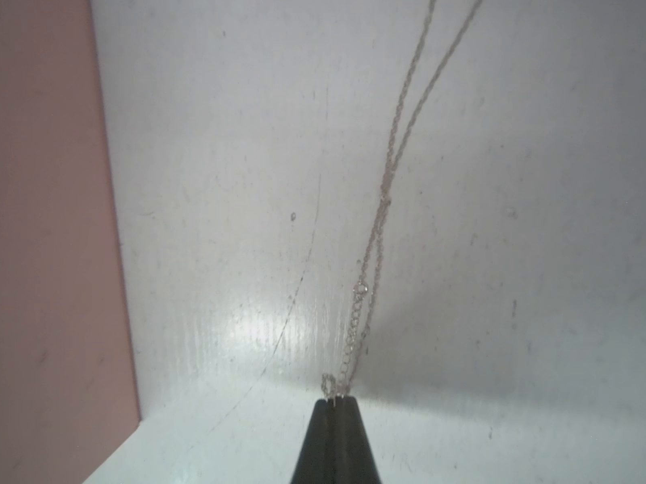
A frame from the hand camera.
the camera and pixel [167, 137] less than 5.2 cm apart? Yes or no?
no
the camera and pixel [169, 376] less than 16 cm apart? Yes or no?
yes
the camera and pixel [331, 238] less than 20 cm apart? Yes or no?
yes
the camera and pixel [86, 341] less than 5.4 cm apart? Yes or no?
no
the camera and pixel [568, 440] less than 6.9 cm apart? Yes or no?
no
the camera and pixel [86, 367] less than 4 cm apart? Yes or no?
no
